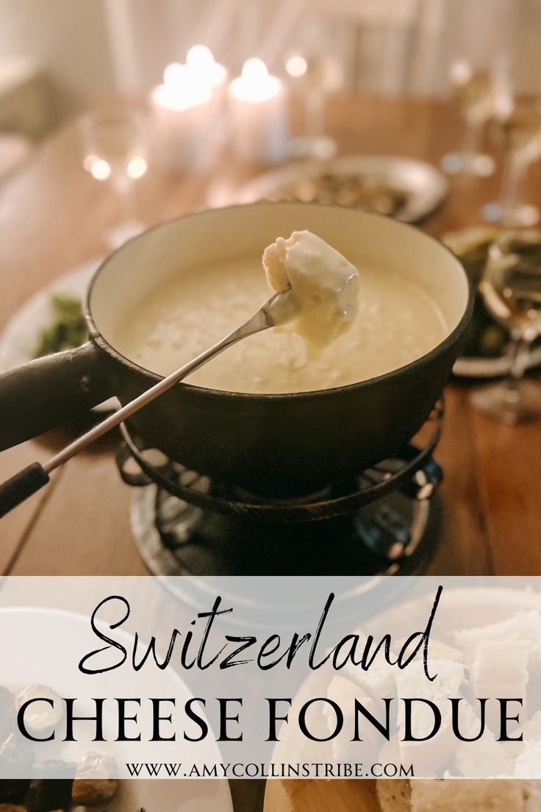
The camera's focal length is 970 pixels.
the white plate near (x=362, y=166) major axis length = 22.6cm
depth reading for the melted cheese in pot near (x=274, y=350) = 58.3cm
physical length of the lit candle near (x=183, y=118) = 11.8cm
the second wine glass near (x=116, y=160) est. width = 6.4cm
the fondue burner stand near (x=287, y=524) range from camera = 58.7cm
